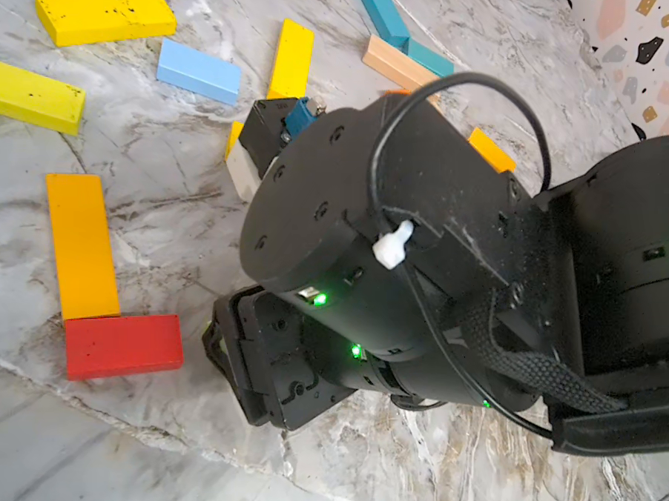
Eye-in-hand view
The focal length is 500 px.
Q1. Estimate the red block at (113, 345)'s real width, not how big it looks in the image. (Unit: cm) A rough figure will do. Tell me briefly.
A1. It's about 3 cm across.

Q2. Does the blue block at (192, 71) or the red block at (113, 345) sit farther from the camera? Tell me briefly.
A2. Looks like the blue block.

